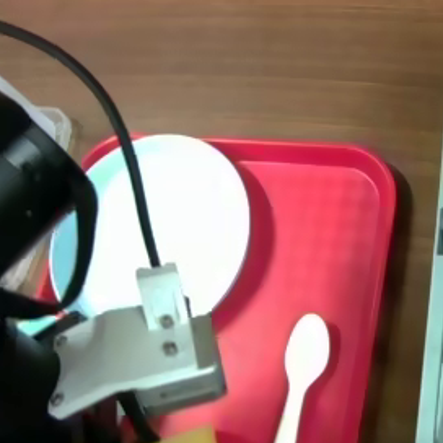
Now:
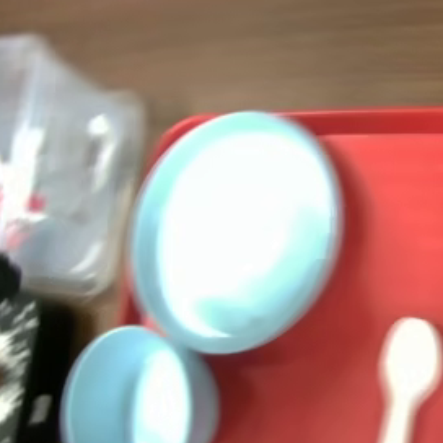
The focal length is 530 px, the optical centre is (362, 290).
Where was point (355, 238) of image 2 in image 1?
[264, 248]
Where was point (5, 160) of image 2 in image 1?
out of view
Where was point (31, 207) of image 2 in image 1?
out of view
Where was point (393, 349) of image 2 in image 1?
[293, 340]
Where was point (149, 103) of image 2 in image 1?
[75, 121]
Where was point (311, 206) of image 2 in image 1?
[227, 218]
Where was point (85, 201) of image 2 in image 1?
hidden
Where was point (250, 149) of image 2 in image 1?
[173, 167]
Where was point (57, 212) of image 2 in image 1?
out of view
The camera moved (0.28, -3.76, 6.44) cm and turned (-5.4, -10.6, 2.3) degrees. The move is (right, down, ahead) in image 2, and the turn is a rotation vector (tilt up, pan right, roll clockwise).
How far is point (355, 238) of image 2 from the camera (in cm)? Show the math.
Match in image 1: (264, 248)
Lens distortion: small
With the camera's turn undone = (264, 248) rotated by (5.4, 10.6, -2.3) degrees = (360, 200)
Shift in y = 200 − 238 = -38 px
Pixels from centre = 200 − 290 = -90 px
Depth = (focal length × move down − pixels from centre × move ahead) ÷ shift = (530 × (-3.76) − (-90) × 6.44) ÷ (-38) = (-1992.8 − (-579.6)) ÷ (-38) = -1413.2 ÷ (-38) = 37.2 cm
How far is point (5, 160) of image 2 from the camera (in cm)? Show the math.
Match in image 1: out of view, so can't triangulate
Depth by eye ≈ 53.7 cm
